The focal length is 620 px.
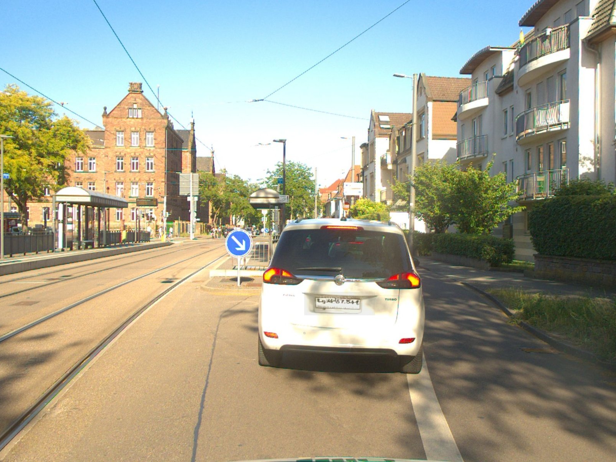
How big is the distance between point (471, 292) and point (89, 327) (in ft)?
32.1

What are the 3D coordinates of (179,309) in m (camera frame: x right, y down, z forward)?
(-2.41, 1.40, 11.65)

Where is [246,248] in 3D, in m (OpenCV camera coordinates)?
(-1.49, 0.40, 15.05)

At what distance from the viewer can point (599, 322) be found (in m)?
8.25

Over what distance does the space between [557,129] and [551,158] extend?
2025 mm

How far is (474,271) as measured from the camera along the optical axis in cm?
2292

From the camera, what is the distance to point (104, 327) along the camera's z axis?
31.7ft

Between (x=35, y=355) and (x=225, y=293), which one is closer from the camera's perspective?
(x=35, y=355)

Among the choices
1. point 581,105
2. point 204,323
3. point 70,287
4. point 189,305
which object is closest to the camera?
point 204,323

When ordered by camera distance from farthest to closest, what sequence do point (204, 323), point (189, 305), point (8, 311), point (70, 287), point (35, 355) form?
1. point (70, 287)
2. point (189, 305)
3. point (8, 311)
4. point (204, 323)
5. point (35, 355)

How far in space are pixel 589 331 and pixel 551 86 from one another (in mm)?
21208

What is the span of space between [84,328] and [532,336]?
22.7 ft

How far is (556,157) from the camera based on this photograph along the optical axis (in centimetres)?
2690

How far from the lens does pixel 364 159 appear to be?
75.1 m

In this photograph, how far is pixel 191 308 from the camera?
11866 mm

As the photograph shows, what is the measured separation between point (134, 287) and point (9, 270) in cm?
628

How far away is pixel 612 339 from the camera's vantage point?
7.81m

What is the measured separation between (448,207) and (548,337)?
21.9 m

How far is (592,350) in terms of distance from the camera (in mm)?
7949

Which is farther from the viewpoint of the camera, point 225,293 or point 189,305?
point 225,293

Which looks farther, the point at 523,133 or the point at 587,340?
the point at 523,133

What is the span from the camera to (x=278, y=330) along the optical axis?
248 inches

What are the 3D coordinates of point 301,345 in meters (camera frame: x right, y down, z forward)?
(-0.06, 1.09, 6.23)
